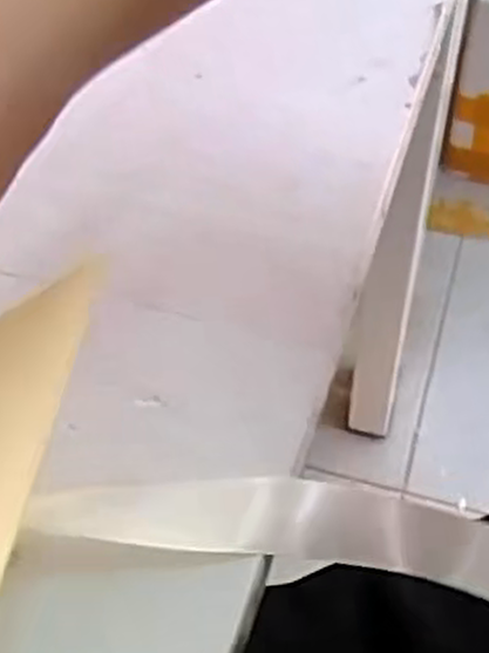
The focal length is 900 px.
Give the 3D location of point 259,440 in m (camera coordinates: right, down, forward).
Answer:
(0.005, 0.040, 0.321)

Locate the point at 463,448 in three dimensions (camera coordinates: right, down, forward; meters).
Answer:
(0.291, 0.161, 1.215)

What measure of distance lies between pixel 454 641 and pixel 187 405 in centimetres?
13.0

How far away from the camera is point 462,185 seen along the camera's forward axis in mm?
1452

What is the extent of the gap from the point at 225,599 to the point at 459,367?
1007 mm

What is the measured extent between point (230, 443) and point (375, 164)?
0.161 m

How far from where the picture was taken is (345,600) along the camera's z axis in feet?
1.129

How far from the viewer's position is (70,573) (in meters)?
0.286

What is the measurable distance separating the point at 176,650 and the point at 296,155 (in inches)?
8.96

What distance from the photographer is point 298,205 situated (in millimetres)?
396

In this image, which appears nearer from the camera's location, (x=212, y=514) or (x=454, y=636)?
(x=212, y=514)

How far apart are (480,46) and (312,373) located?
42.93 inches

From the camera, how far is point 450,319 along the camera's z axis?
1.283m

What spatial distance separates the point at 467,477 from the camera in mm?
1205

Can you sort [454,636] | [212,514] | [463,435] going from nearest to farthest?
[212,514] < [454,636] < [463,435]

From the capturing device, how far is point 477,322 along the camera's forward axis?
4.215 feet

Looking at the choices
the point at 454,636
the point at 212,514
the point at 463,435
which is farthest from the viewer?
the point at 463,435

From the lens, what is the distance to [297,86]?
1.470ft

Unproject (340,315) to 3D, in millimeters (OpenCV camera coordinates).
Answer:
(39, -4, 364)

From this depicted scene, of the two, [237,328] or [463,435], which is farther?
[463,435]

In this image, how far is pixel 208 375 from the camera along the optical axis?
0.341 m

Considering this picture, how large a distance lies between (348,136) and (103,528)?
0.228 meters
